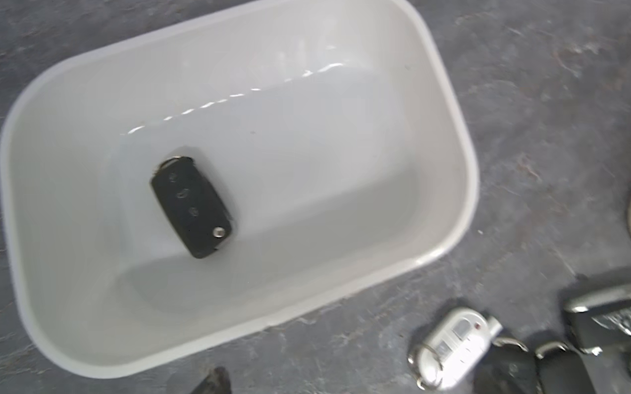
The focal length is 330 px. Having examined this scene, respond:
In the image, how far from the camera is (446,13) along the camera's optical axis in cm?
25.3

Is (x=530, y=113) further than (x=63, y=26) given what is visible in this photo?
No

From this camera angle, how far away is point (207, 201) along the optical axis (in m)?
0.234

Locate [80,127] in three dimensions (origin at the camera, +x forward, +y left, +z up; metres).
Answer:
(0.237, 0.152, 0.043)

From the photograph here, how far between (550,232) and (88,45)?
0.377m

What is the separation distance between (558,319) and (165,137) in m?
0.309

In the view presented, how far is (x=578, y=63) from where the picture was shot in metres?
0.236

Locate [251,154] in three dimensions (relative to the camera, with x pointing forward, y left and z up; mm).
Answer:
(252, 45, 29)

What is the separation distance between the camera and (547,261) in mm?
217

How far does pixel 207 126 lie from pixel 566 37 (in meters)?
0.287

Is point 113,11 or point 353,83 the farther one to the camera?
point 113,11

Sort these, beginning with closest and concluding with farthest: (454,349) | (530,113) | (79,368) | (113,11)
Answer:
(79,368)
(454,349)
(530,113)
(113,11)

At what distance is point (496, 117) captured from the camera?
0.236 meters

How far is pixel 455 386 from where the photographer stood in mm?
214

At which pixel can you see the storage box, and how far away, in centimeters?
[52, 253], 20.8 centimeters

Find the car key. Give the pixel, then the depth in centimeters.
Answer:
(192, 207), 23.4 centimeters

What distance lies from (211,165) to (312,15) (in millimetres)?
122

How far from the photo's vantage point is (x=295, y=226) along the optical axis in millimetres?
237

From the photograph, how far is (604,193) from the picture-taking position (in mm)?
220
